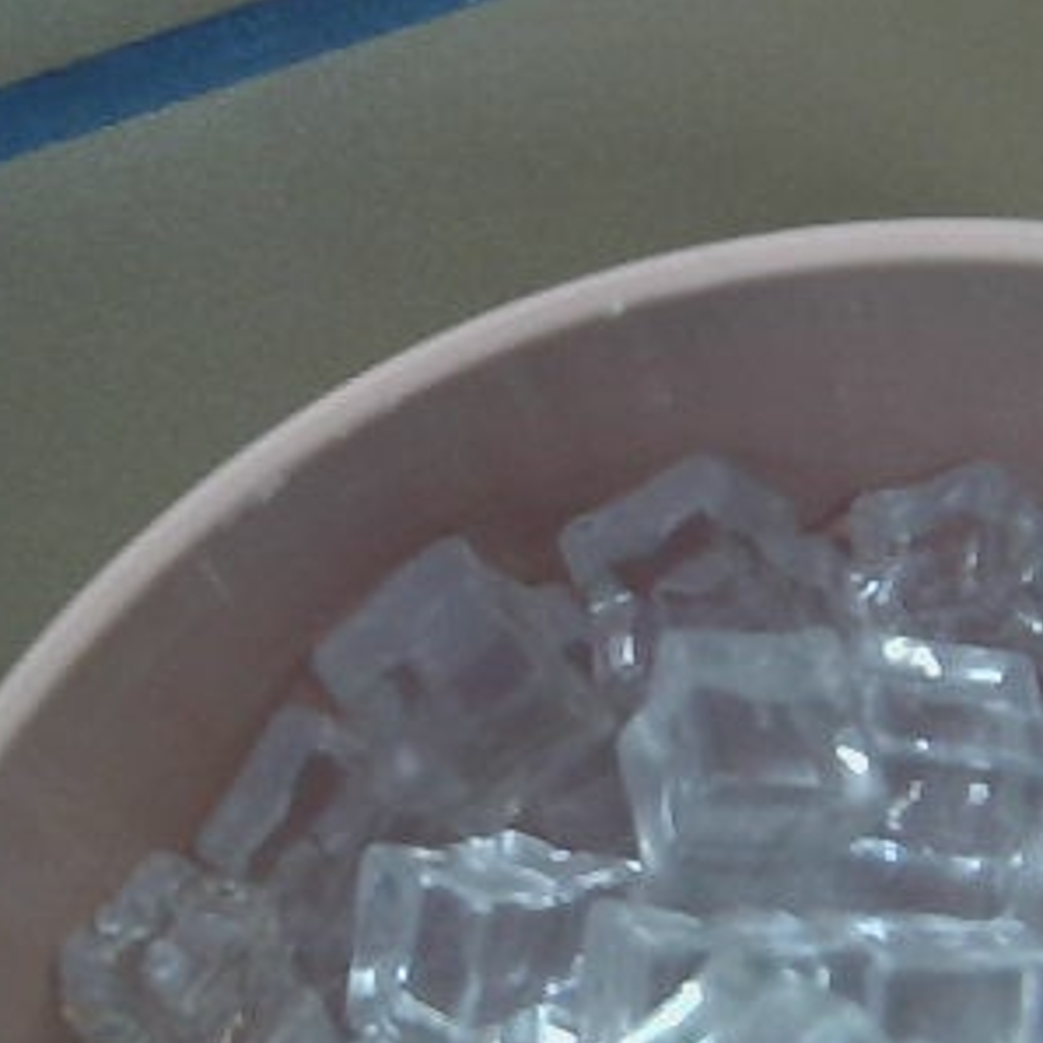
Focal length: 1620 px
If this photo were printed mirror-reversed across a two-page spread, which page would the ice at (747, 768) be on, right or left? Left
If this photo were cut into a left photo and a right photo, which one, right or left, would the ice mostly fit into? Right
